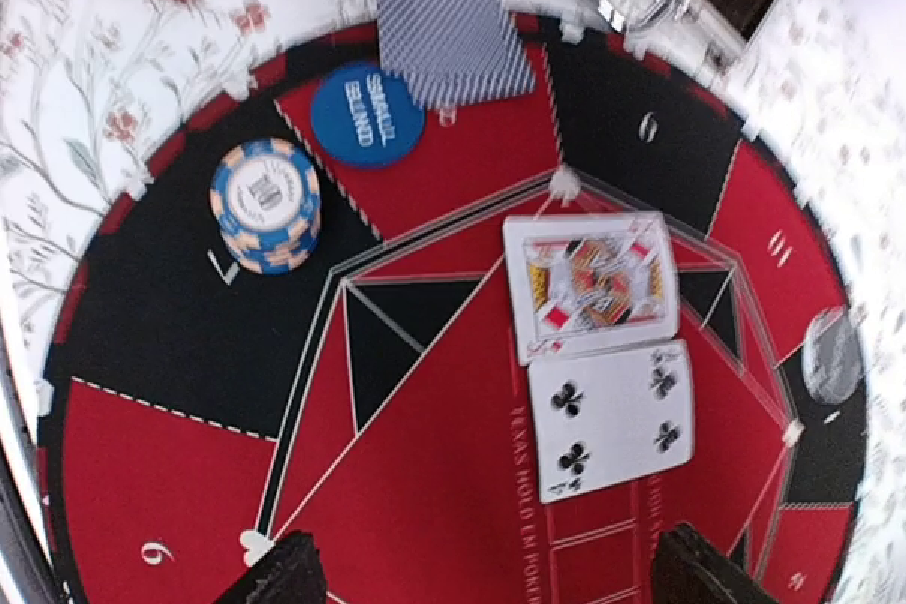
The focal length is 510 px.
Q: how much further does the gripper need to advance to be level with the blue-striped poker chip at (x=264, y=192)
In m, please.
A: Looks like 0.10 m.
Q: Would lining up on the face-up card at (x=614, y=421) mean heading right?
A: Yes
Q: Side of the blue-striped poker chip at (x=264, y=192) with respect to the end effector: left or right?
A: Should be left.
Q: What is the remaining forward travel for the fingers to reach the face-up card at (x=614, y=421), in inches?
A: 4 in or so.
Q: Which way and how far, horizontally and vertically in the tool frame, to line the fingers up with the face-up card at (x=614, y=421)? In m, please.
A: To line the gripper up with the face-up card at (x=614, y=421) in its own frame, it should move 0.06 m to the right and 0.06 m down.
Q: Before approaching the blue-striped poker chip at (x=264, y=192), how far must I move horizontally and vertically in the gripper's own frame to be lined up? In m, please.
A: Go 0.08 m to the left and 0.05 m up.
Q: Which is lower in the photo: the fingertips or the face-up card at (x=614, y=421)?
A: The fingertips are lower in the photo.
